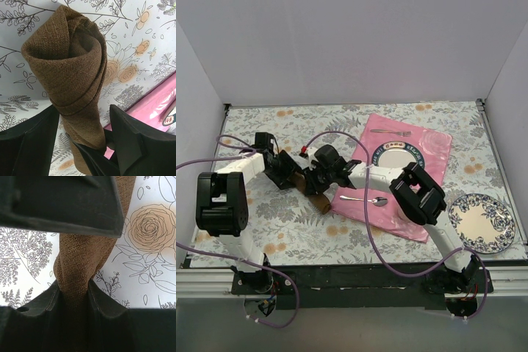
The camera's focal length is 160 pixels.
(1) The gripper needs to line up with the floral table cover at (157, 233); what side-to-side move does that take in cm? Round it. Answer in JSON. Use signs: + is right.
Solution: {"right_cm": 7}
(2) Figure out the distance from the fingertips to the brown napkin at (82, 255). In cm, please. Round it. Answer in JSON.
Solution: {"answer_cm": 4}
